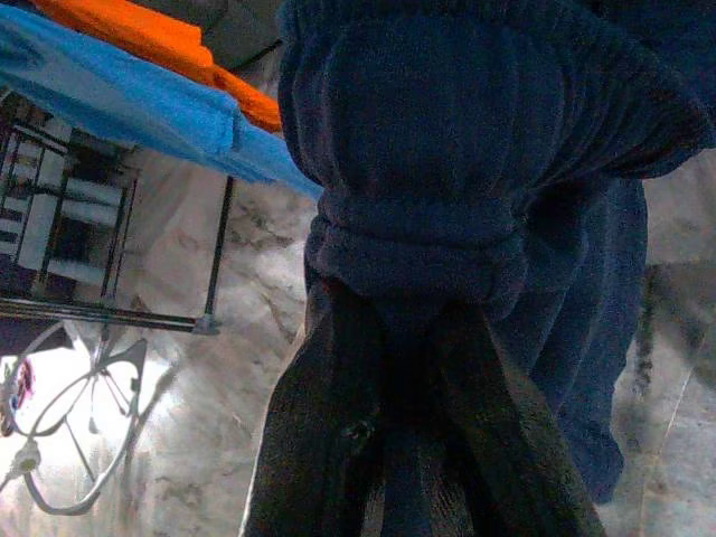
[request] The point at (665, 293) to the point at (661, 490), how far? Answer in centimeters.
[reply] about 25.3 centimeters
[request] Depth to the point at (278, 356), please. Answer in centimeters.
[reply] about 105.3 centimeters
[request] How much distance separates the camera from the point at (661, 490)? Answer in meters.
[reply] about 0.565 meters
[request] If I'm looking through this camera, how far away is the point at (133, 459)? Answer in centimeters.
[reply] about 137.8 centimeters
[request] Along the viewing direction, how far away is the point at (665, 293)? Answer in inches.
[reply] about 24.0 inches
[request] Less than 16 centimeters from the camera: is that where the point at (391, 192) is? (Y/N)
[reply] Y
